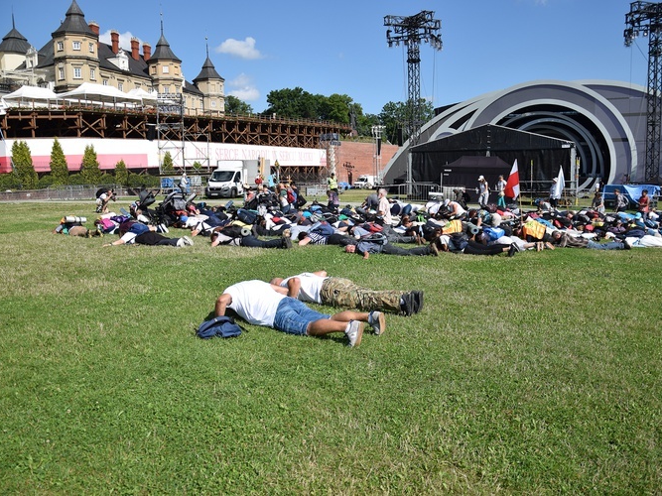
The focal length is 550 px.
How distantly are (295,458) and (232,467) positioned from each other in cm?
40

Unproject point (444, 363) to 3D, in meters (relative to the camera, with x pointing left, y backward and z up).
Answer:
(-1.03, -5.07, -1.06)

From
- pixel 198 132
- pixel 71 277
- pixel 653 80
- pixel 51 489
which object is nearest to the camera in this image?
pixel 51 489

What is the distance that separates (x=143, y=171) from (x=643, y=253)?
1911 inches

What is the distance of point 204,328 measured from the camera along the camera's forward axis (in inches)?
227

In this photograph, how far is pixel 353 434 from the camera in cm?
381

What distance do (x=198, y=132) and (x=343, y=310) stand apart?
189ft

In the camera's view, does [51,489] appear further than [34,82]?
No

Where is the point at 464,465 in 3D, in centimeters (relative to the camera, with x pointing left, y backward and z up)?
(-83, -346, -136)

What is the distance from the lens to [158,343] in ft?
18.4

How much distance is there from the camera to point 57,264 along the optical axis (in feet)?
32.4

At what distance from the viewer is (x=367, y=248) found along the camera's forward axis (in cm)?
1131

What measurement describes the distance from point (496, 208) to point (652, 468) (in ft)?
49.0

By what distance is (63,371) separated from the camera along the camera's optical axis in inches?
191

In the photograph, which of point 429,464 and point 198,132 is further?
point 198,132

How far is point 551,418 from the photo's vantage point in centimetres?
404

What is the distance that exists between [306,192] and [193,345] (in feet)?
120

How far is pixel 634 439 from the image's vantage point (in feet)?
12.3

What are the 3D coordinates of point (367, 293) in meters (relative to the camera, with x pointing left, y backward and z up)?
(-0.45, -6.81, -0.56)

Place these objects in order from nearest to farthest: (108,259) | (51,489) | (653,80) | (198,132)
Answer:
(51,489)
(108,259)
(653,80)
(198,132)

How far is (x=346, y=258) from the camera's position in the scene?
1068 centimetres

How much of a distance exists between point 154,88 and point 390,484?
79.8m

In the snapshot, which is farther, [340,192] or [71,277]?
[340,192]
